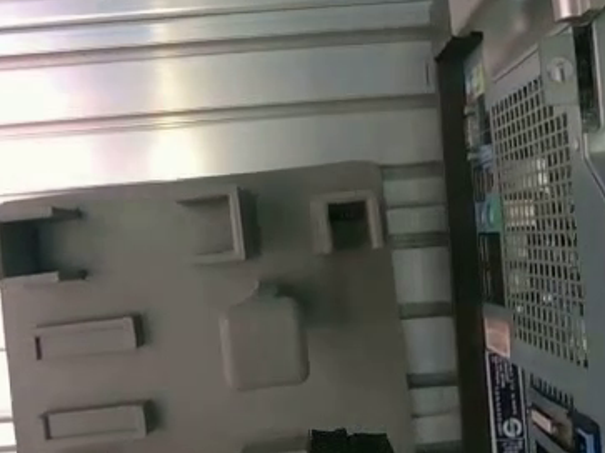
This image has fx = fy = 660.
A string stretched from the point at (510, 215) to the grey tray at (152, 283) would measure 19.2 centimeters.
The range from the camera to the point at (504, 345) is 32.7 centimeters.
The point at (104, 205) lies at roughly 36.6 centimeters from the camera.
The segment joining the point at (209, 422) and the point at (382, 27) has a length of 24.2 centimeters.
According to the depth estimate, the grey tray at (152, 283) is 36.4 centimeters from the camera.
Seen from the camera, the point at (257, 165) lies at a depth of 37.3 centimeters.
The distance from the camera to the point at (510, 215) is 30.3 centimeters.
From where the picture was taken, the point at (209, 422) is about 36.4 centimeters away.
